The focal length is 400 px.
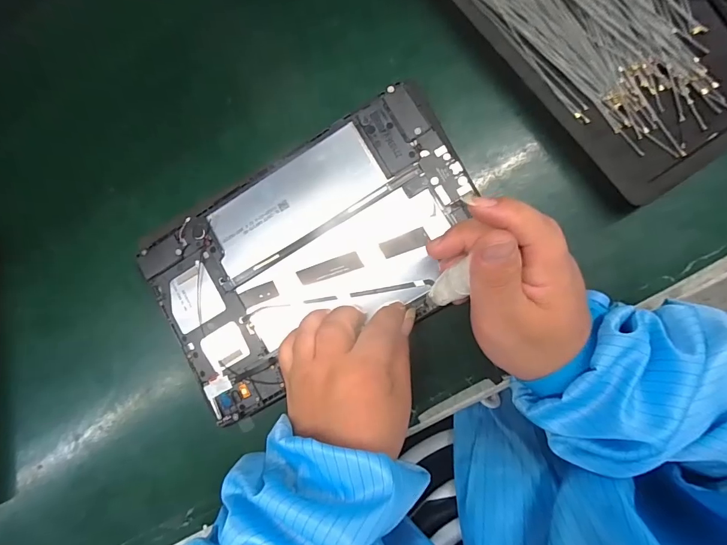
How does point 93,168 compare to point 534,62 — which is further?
point 93,168

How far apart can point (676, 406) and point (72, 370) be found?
1.354 feet

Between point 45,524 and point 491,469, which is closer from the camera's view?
point 491,469

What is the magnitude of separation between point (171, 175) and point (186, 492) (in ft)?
0.884

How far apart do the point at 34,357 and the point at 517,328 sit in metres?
0.385

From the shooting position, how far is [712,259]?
28.5cm

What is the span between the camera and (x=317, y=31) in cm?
30.8

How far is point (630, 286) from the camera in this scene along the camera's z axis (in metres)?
0.288

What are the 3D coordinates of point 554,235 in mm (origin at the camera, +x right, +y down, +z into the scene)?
(88, -17, 194)

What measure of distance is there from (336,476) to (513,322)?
11.8cm

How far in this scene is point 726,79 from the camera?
27.1 centimetres

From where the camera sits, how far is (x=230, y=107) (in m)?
0.322

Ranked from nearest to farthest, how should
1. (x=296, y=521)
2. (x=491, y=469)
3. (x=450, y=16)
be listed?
(x=296, y=521), (x=491, y=469), (x=450, y=16)

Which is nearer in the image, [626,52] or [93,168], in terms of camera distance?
[626,52]

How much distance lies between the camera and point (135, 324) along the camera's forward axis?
0.328 m

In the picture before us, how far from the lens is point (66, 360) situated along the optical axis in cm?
31.9

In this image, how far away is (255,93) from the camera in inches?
12.48

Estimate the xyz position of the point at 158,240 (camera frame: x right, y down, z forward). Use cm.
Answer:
(-16.2, -2.5, 29.6)

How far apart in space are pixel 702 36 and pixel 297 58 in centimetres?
27.4

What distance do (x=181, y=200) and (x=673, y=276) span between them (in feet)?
1.217

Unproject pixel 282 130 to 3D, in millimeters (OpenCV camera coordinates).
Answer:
(-67, -116, 316)

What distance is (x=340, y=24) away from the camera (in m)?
0.307

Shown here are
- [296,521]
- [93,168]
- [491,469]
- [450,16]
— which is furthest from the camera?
[93,168]
